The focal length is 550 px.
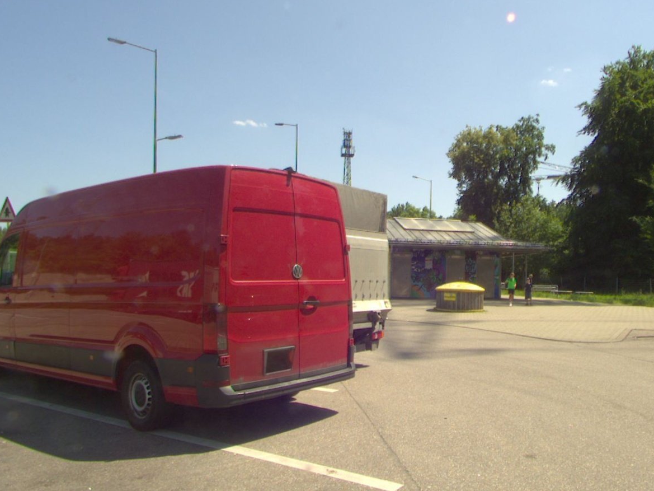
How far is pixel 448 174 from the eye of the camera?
224 ft

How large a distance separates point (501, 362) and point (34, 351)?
7.13 metres

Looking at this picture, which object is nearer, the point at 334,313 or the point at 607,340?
the point at 334,313

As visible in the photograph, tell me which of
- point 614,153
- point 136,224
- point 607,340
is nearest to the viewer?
point 136,224

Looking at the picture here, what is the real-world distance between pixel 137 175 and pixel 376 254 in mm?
4362

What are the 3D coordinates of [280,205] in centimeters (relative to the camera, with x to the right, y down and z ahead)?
(-45, -38, 552)

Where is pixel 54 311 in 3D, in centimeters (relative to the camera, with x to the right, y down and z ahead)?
(-321, 76, 692)

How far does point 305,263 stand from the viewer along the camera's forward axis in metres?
5.70

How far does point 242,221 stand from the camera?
17.1ft

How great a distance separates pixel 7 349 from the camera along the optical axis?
7805mm

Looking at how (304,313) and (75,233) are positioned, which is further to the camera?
(75,233)

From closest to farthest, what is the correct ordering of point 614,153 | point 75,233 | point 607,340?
point 75,233
point 607,340
point 614,153

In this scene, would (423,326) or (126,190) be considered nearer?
(126,190)

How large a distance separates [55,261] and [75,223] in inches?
22.1

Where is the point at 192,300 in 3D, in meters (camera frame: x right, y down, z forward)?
(-1.21, 0.49, 5.14)

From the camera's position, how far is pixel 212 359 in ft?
16.0

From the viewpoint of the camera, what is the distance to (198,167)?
5.55 m

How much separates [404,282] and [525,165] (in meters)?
39.1

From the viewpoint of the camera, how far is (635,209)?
49352mm

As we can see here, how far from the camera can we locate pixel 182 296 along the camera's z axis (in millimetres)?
5237

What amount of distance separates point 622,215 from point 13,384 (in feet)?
159

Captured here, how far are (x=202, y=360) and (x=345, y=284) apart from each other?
73.2 inches

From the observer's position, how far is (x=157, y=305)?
548 centimetres
